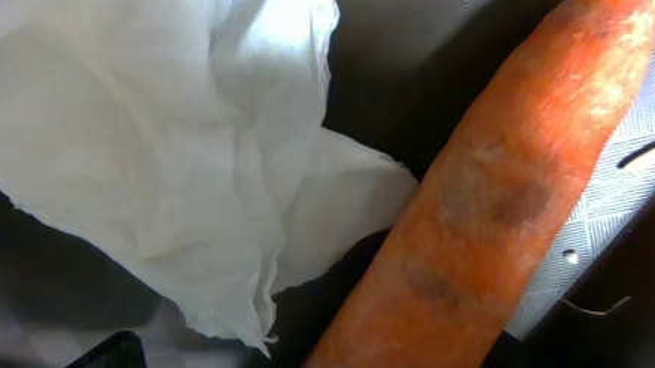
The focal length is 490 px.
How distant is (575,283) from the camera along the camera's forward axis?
90 millimetres

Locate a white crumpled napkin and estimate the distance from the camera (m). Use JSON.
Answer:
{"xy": [127, 79], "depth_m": 0.069}

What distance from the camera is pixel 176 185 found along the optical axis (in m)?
0.073

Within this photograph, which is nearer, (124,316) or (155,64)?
(155,64)

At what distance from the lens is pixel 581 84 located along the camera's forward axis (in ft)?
0.214

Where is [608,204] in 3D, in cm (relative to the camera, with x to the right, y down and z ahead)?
(4.8, 0.4, 8.4)

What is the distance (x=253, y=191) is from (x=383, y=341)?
0.031 m

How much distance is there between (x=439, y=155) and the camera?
0.077m

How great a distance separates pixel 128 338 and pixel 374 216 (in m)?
0.051

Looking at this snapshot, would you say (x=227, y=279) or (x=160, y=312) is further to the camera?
(x=160, y=312)

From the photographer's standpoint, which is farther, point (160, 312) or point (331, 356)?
point (160, 312)

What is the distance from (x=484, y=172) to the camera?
7.0 centimetres

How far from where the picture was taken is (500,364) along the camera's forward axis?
85 mm

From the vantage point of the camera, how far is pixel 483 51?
7.7cm

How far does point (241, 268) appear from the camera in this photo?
81 millimetres

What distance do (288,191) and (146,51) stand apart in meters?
0.030

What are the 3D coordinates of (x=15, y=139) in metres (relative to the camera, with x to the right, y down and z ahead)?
(-0.047, -0.007, 0.070)

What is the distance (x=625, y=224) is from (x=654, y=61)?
0.027 metres
